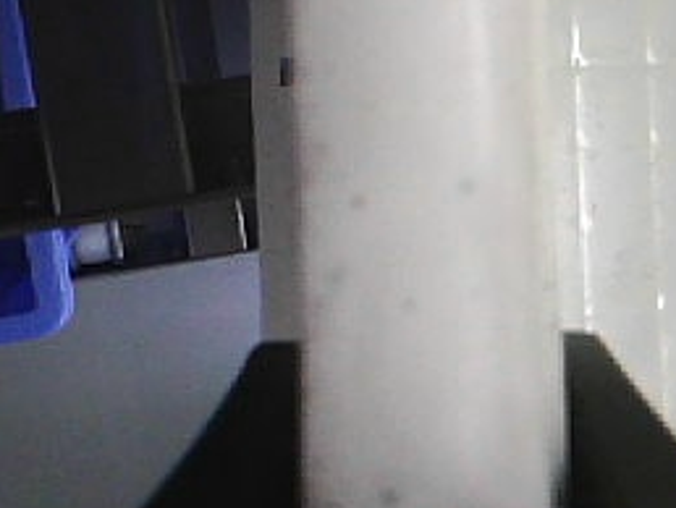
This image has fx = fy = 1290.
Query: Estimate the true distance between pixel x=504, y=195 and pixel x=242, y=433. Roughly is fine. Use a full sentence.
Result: Going straight from pixel x=504, y=195 to pixel x=242, y=433 covers 0.03 m.
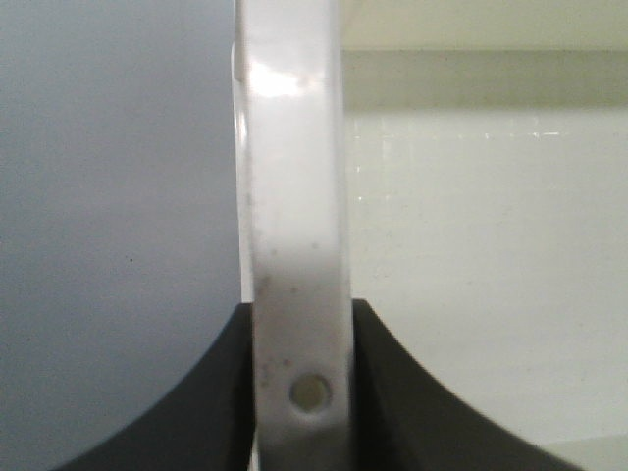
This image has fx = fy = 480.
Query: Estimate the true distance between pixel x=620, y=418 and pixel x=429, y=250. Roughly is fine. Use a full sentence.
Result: Going straight from pixel x=620, y=418 to pixel x=429, y=250 covers 0.17 m.
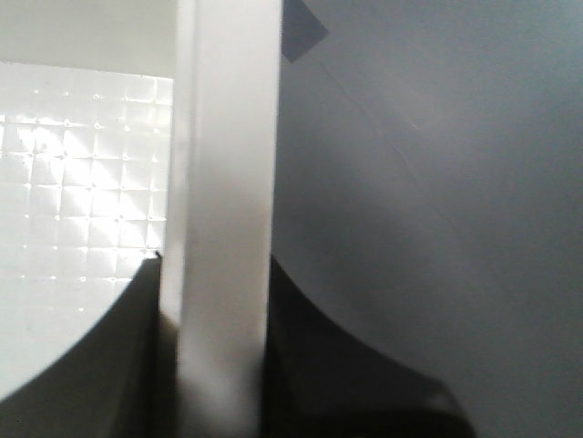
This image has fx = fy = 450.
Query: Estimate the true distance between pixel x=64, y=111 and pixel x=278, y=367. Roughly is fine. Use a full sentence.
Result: Going straight from pixel x=64, y=111 to pixel x=278, y=367 covers 0.26 m.
